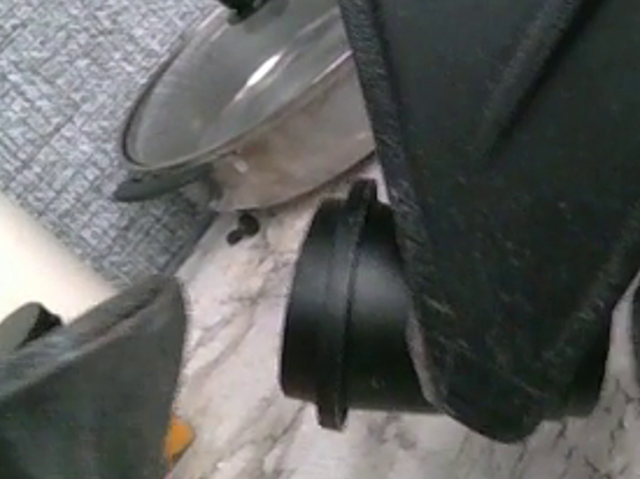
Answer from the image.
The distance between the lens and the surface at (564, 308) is 11.1 cm.
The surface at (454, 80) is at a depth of 10.8 cm.
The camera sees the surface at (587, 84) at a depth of 10.3 cm.
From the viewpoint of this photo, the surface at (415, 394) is 12.6 cm away.
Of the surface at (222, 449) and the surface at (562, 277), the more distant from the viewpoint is the surface at (222, 449).
